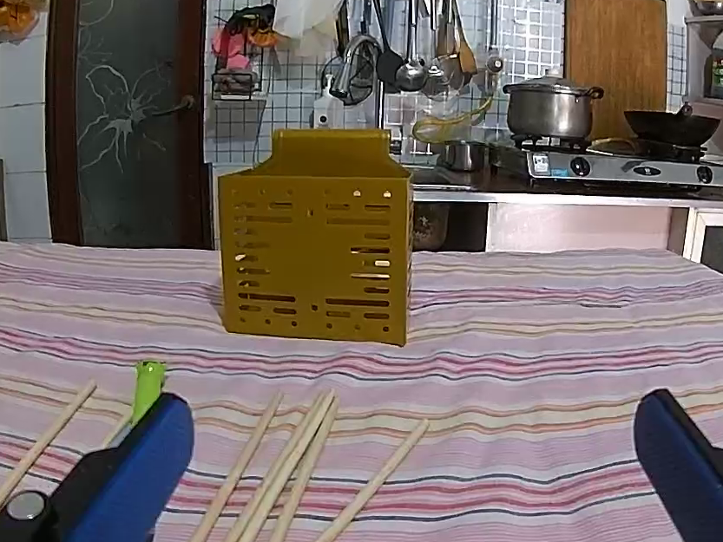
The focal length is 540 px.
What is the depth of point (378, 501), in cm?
23.6
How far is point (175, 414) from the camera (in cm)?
9.8
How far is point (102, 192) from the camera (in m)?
1.686
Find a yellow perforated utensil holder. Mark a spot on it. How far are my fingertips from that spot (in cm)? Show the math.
Where the fingertips would meet: at (415, 384), depth ≈ 12.9 cm
Yellow perforated utensil holder: at (314, 225), depth ≈ 40.4 cm
Ahead = object depth - fingertip depth = 40.4 - 12.9 = 27.5 cm
Right of the fingertips ≈ -7.4 cm
Down from the fingertips ≈ -4.5 cm
Distance = sqrt(ahead^2 + right^2 + down^2) = sqrt(27.5^2 + (-7.4)^2 + (-4.5)^2) = 28.8 cm
